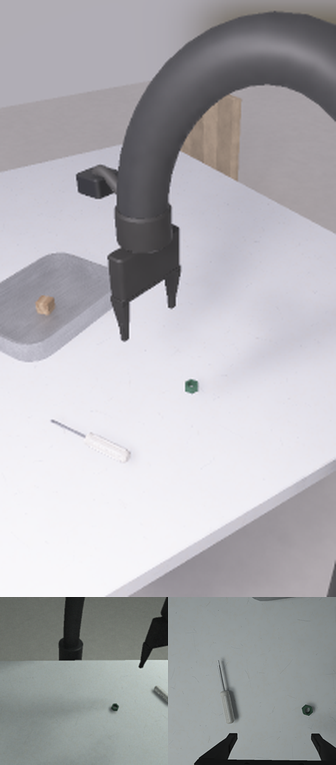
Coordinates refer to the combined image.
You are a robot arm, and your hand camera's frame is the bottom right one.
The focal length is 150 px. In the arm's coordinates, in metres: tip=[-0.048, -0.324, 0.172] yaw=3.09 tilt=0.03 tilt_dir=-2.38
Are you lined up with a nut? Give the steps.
Nut: pixel (308, 713)
Spot straight below the gripper: (272, 705)
Gap right in the picture ~ 0.073 m
Gap up in the picture ~ -0.015 m
Picture right, in the arm's axes = (cos(yaw), sin(yaw)) = (cos(3.09), sin(3.09)) = (-0.999, 0.052)
Picture up, in the arm's axes = (-sin(yaw), cos(yaw)) = (-0.052, -0.999)
Move = gap right * picture right + gap up * picture up = 0.073 * (-0.999, 0.052) + (-0.015) * (-0.052, -0.999) = (-0.072, 0.019) m
Goal = tip + move = (-0.048, -0.324) + (-0.072, 0.019) = (-0.120, -0.305) m
Length of the move = sqrt((-0.072)**2 + 0.019**2) = 0.074 m
Lined up (within 0.02 m)? 0.074 >= 0.02, so no
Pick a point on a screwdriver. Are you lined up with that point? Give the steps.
Screwdriver: pixel (226, 701)
Spot straight below the gripper: (272, 705)
Gap right in the picture ~ -0.092 m
Gap up in the picture ~ 0.013 m
Picture right, in the arm's axes = (cos(yaw), sin(yaw)) = (cos(3.09), sin(3.09)) = (-0.999, 0.052)
Picture up, in the arm's axes = (-sin(yaw), cos(yaw)) = (-0.052, -0.999)
Move = gap right * picture right + gap up * picture up = -0.092 * (-0.999, 0.052) + 0.013 * (-0.052, -0.999) = (0.091, -0.018) m
Goal = tip + move = (-0.048, -0.324) + (0.091, -0.018) = (0.043, -0.342) m
Length of the move = sqrt(0.091**2 + (-0.018)**2) = 0.093 m
Lined up (within 0.02 m)? 0.093 >= 0.02, so no
